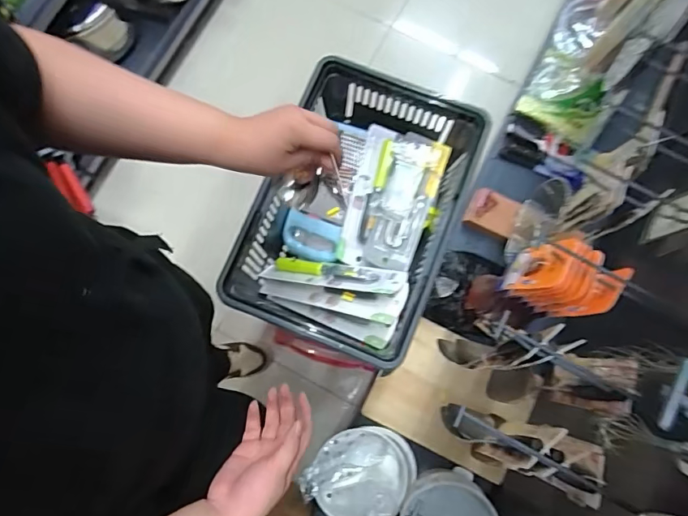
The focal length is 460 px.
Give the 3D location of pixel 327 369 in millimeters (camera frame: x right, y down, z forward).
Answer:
(-52, 347, 1420)

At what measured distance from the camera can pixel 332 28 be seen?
184.9 centimetres

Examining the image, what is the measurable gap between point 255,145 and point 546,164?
3.797 feet

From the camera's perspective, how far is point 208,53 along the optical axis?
187.3cm

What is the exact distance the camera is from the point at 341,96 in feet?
2.92

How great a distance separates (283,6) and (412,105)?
123.9cm

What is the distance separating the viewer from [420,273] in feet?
2.56

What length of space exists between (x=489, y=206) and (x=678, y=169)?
2.104 ft

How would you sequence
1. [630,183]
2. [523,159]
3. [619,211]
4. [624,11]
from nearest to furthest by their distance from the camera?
[630,183]
[619,211]
[624,11]
[523,159]

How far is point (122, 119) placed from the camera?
0.46m

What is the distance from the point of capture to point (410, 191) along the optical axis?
0.87m

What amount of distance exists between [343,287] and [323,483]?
0.58 meters

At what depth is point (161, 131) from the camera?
0.47 metres

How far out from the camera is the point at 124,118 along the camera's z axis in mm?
457

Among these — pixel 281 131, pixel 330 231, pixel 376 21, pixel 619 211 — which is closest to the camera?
pixel 281 131

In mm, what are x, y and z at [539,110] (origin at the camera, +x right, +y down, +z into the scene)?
(577, -435, 1402)

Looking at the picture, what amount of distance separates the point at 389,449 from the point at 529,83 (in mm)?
1138

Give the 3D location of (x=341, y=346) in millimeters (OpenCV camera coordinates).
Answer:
(-3, 139, 721)

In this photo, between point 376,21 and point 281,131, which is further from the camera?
point 376,21

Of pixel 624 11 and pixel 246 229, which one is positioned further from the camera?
pixel 624 11

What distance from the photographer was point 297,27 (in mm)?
1856

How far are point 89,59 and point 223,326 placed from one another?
42.36 inches

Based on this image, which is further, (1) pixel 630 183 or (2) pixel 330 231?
(2) pixel 330 231
